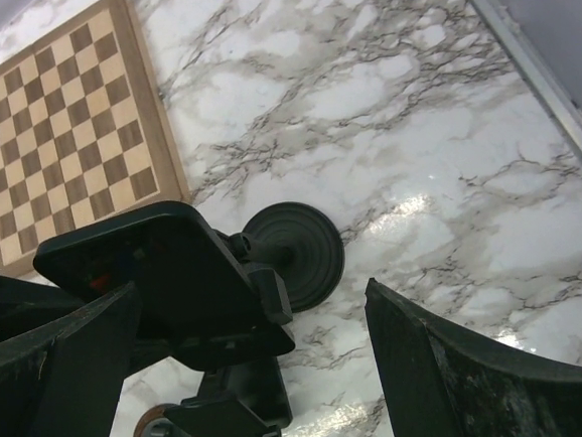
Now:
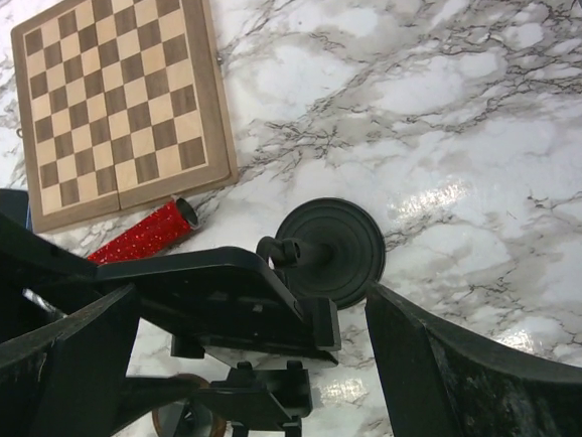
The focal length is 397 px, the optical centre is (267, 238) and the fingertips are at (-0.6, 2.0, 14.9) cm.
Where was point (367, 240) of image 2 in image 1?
[323, 236]
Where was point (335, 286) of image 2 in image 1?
[298, 286]
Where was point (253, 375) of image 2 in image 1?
[223, 386]
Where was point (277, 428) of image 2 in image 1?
out of view
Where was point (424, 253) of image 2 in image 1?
[375, 245]
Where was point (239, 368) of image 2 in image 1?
[207, 380]
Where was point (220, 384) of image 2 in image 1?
[190, 400]
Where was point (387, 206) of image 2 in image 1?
[334, 206]
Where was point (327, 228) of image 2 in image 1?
[284, 230]
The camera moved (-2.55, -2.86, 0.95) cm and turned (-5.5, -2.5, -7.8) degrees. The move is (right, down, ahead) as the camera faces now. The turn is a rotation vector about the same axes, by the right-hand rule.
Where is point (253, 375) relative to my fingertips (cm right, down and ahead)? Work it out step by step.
In image 1: (223, 386)
Lens distortion: small
Without the rotation = (223, 386) rotated by (5.5, 2.5, 7.8) degrees = (225, 338)
Shift in y = 338 - 375 = -37 px
Pixels from centre = 338 - 238 = 100 px
Depth = (focal length * move down - pixels from centre * move ahead) / shift = (397 * (-2.86) - 100 * 0.95) / (-37) = (-1135.42 - 95) / (-37) = -1230.42 / (-37) = 33.3 cm
Right of the camera = (x - centre x) * depth / focal length = (253 - 267) * 33.3 / 397 = -1.2 cm
Down from the camera = (y - centre y) * depth / focal length = (375 - 238) * 33.3 / 397 = 11.5 cm
From the fingertips = (right, down, depth) - fingertips = (-1.2, 11.5, 33.3) - (-0.6, 2.0, 14.9) = (-0.6, 9.5, 18.4) cm
Between the fingers? no
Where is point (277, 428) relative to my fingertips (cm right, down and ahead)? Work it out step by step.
In image 1: out of view, so can't triangulate
Depth by eye ≈ 36.5 cm
Right of the camera = (x - centre x) * depth / focal length = (277 - 267) * 36.5 / 397 = 0.9 cm
Down from the camera = (y - centre y) * depth / focal length = (428 - 238) * 36.5 / 397 = 17.5 cm
From the fingertips = (right, down, depth) - fingertips = (0.9, 17.5, 36.5) - (-0.6, 2.0, 14.9) = (1.5, 15.5, 21.6) cm
Between the fingers? no
